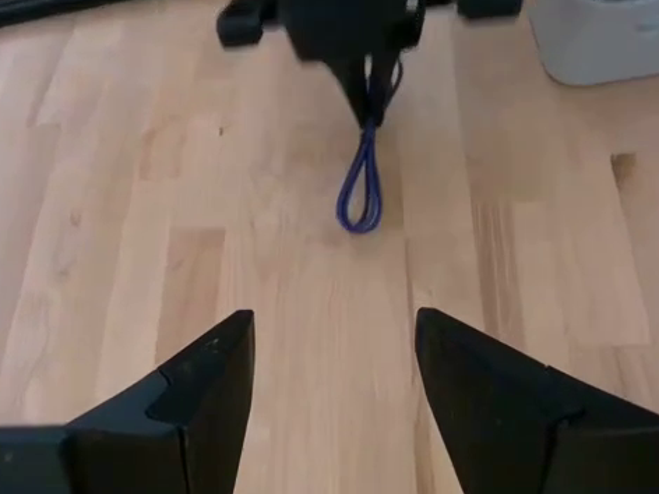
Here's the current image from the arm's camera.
Operator: Can you tell how far the spot at pixel (344, 270) is from the camera?
Robot: 0.330 metres
Operator: i need the depth for the spot at pixel (581, 297)
Robot: 0.295 metres
Operator: Between the spot at pixel (437, 454) and the spot at pixel (341, 218), how much farther out is the latter?
Robot: 0.065 metres
Operator: Quick one: depth of the spot at pixel (520, 60)?
Robot: 0.367 metres
